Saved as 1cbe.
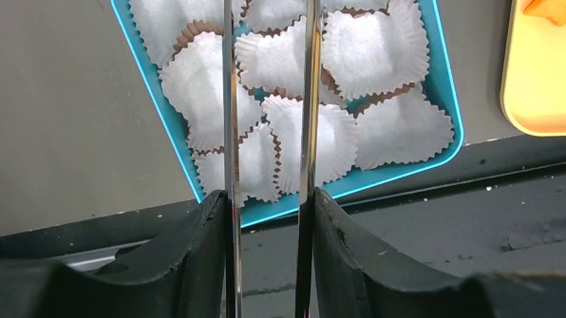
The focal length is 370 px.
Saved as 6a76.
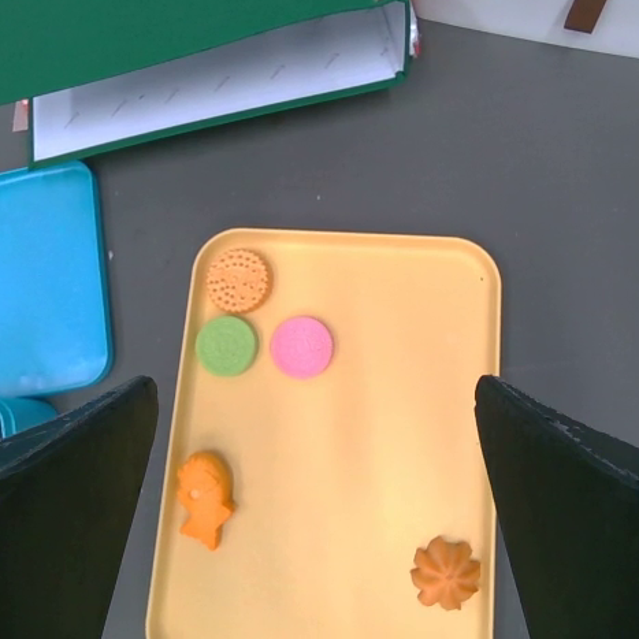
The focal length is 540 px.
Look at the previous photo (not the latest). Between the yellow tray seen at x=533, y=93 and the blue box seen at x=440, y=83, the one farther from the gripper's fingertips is the yellow tray.
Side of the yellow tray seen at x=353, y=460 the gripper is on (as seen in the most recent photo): left
